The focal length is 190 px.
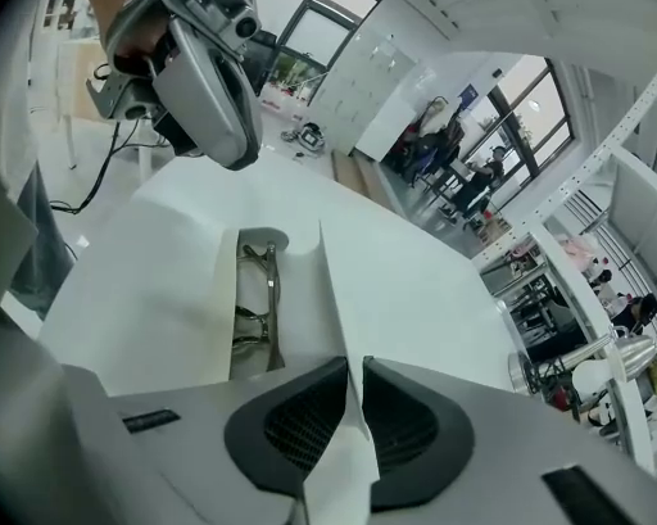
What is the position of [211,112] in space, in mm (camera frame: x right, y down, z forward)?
(-65, -79, 82)

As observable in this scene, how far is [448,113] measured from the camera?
2.160 meters

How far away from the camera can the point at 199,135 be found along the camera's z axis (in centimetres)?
8.9

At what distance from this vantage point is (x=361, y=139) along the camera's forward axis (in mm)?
2658

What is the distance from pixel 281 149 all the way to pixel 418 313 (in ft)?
8.392

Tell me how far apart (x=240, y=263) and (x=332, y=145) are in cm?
317.4

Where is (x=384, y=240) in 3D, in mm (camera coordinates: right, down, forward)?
(99, -39, 334)

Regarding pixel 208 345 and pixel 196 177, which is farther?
pixel 196 177

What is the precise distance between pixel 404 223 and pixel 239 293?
1.298 ft

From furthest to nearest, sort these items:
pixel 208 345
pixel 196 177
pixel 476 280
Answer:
1. pixel 476 280
2. pixel 196 177
3. pixel 208 345

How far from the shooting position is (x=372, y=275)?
260 millimetres

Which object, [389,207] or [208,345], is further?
[389,207]

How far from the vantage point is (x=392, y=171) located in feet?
9.958

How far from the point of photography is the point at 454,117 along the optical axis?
2231mm

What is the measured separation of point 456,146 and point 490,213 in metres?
2.009

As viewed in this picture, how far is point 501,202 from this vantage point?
3.469 metres

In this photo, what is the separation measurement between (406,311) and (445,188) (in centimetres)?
421.2

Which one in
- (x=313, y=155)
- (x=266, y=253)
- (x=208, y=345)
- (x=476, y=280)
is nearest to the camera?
(x=208, y=345)

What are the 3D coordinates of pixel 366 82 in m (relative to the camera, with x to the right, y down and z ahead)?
(0.428, -2.451, 2.026)

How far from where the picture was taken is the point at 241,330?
0.459 ft

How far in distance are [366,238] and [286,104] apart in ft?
11.248

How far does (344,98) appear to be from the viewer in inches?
87.20

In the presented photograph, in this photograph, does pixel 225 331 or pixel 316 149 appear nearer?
pixel 225 331
